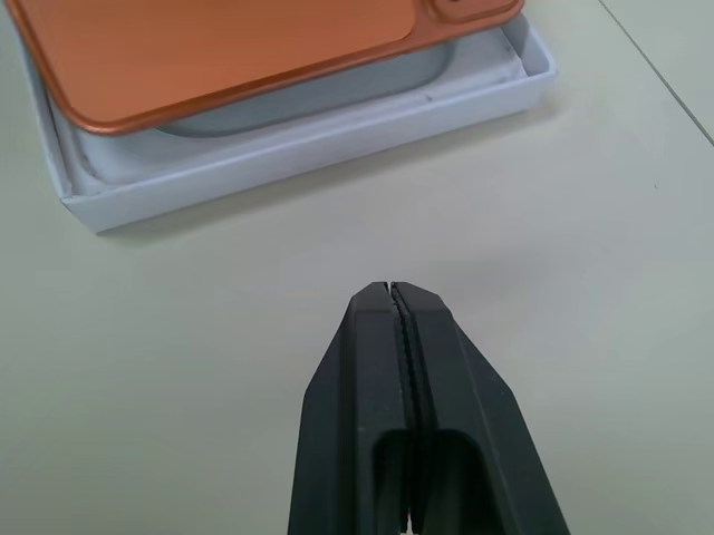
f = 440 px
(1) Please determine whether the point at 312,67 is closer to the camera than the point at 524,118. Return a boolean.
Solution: true
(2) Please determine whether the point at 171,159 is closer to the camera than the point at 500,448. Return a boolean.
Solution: false
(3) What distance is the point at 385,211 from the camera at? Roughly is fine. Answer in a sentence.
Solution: In this image, the depth of the point at 385,211 is roughly 178 millimeters.
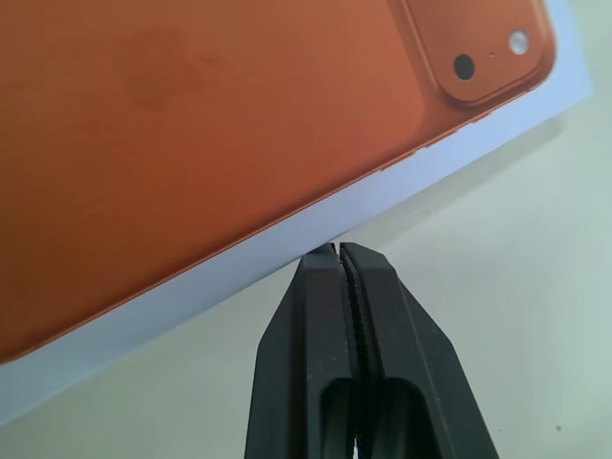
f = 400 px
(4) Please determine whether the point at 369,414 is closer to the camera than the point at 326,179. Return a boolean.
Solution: true
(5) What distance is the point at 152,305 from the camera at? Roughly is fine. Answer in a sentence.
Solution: In this image, the depth of the point at 152,305 is roughly 84 millimeters.
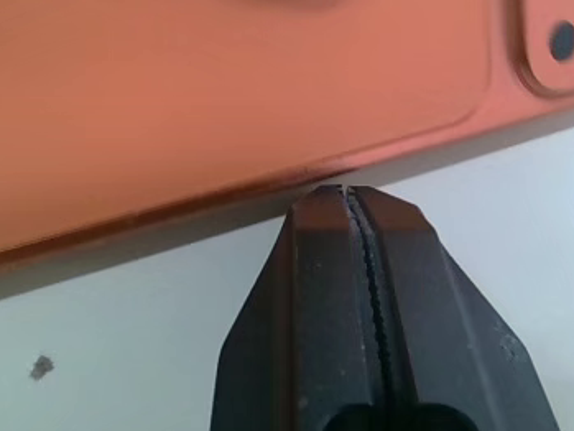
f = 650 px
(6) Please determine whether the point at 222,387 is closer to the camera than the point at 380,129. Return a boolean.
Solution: true
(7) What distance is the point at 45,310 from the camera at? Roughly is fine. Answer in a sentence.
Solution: In this image, the depth of the point at 45,310 is roughly 93 millimeters.
